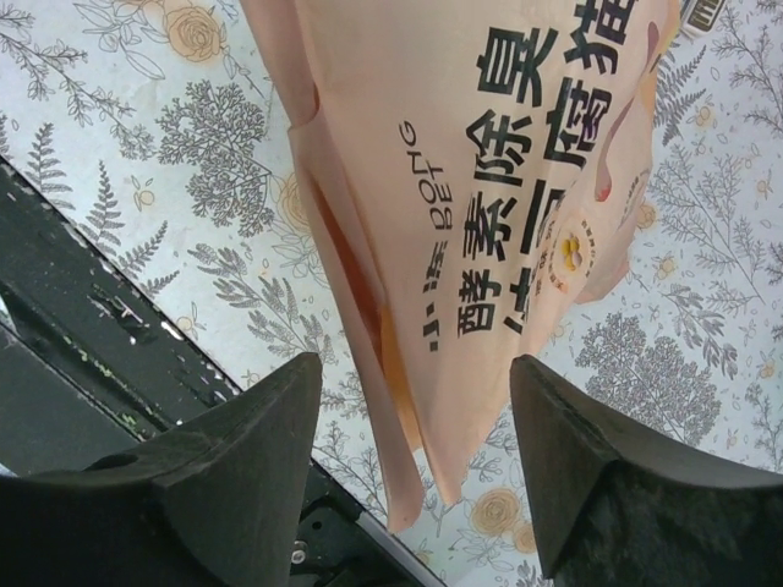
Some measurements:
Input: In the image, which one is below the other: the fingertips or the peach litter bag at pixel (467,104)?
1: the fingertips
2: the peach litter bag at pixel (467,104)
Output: 1
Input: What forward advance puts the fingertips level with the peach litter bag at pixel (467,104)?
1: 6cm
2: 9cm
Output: 1
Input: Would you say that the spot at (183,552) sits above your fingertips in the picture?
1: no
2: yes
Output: 1
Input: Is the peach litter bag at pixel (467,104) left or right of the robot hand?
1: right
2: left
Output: 1
